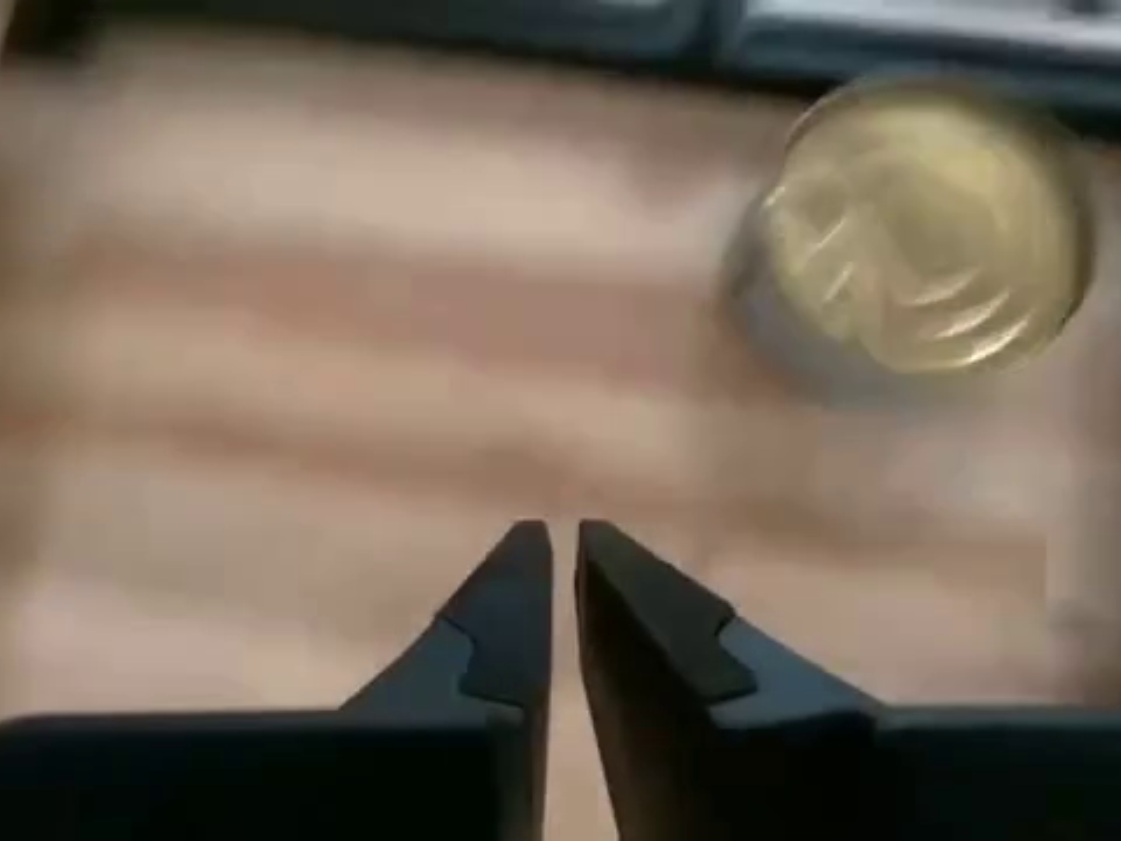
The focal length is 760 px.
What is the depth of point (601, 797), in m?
0.206
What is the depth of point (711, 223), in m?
0.235
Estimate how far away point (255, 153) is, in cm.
24.5
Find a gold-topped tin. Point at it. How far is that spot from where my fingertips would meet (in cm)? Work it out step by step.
Where the fingertips would meet: at (572, 551), depth ≈ 10.9 cm
Gold-topped tin: at (918, 234), depth ≈ 20.2 cm
Ahead = object depth − fingertip depth = 20.2 − 10.9 = 9.3 cm
Right of the fingertips ≈ 10.2 cm
Down from the fingertips ≈ -6.9 cm
Total distance = √(ahead² + right² + down²) = √(9.3² + 10.2² + (-6.9)²) = 15.4 cm
